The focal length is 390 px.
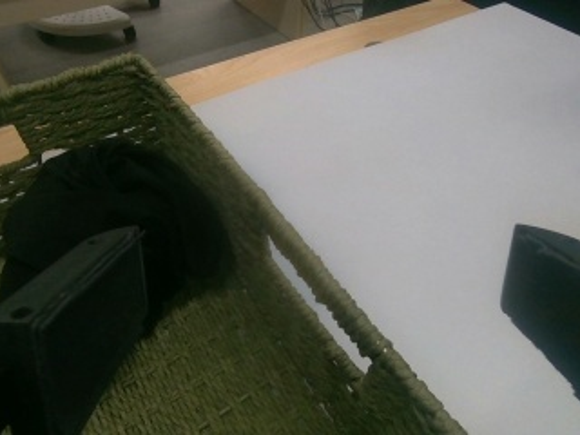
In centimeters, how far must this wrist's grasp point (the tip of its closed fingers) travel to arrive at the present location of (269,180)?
24.7

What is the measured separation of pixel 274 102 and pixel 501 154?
0.786 feet

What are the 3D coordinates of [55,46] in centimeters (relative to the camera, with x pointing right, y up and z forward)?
(-99.7, 72.8, 164.0)

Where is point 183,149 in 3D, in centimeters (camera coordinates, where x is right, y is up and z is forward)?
(-6.8, 4.4, 25.2)

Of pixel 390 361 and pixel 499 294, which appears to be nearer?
pixel 390 361

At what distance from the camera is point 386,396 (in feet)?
0.475

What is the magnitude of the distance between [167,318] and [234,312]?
1.73 inches

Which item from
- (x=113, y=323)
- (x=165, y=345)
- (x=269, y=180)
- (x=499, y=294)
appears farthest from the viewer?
(x=269, y=180)

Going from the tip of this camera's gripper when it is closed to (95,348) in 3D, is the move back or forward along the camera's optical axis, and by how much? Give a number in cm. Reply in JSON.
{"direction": "back", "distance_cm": 4.3}

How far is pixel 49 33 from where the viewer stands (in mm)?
1696

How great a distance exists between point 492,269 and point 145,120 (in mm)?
283

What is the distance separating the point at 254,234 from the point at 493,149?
1.004 feet

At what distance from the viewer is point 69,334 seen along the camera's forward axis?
6.4cm

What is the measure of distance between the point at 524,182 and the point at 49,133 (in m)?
0.392

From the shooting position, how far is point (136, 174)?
8.82 inches

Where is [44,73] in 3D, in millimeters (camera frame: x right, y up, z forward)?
(-957, 561, 1504)

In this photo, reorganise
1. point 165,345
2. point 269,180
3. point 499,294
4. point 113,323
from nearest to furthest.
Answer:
point 113,323, point 165,345, point 499,294, point 269,180

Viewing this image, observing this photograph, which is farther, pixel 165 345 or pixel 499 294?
pixel 499 294

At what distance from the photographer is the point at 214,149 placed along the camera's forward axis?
0.199 meters

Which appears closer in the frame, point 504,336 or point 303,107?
point 504,336

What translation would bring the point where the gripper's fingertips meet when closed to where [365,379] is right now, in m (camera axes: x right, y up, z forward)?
(0.023, -0.059, 0.047)

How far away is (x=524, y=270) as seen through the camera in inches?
3.38

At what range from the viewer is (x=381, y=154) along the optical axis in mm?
385

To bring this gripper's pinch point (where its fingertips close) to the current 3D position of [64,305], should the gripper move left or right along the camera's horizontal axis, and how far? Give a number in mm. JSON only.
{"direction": "left", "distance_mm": 44}

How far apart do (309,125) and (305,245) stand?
27.0 cm

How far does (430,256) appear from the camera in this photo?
308mm

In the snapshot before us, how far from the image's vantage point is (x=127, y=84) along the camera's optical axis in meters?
0.258
